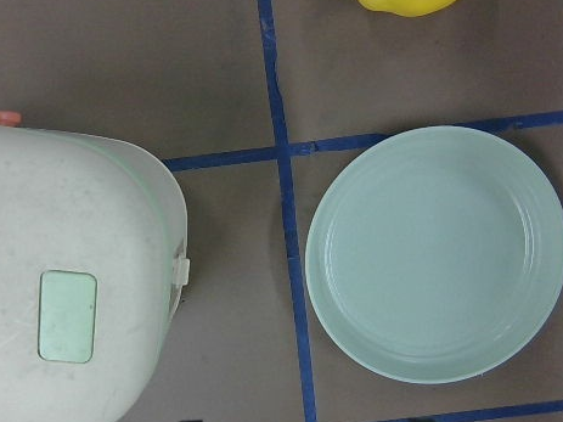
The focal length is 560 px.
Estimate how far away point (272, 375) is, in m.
0.472
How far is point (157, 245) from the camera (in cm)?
28.1
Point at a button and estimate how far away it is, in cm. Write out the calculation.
Position in the image: (67, 296)
Endpoints: (64, 360), (69, 272)
Span in pixels = √((69 - 64)² + (360 - 272)²) = 88 px
Real span ≈ 4.4 cm
Depth = focal length · real span / span in pixels = 560 · 4.4 / 88 = 28.0 cm
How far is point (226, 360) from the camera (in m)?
0.469
